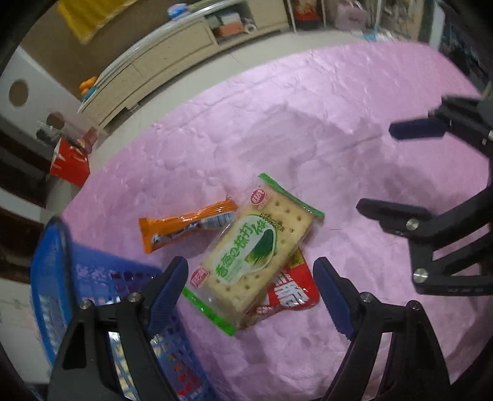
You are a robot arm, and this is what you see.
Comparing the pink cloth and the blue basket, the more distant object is the pink cloth.
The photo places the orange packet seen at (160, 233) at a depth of 158 mm.
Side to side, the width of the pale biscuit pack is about 55 mm.
